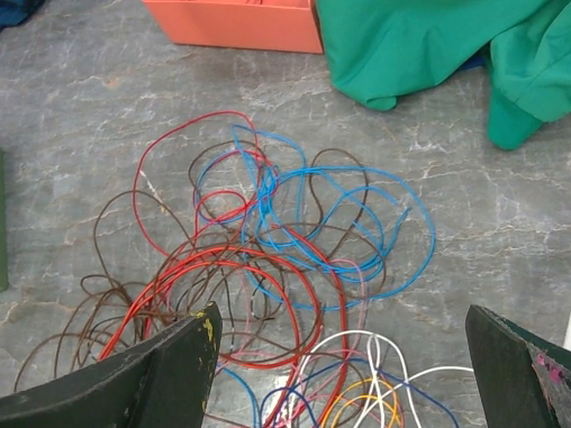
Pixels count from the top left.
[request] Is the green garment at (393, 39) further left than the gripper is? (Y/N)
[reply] N
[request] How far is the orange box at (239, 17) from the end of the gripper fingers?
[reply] About 40.6 centimetres straight-line.
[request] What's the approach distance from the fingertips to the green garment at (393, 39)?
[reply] Something like 32.0 centimetres.
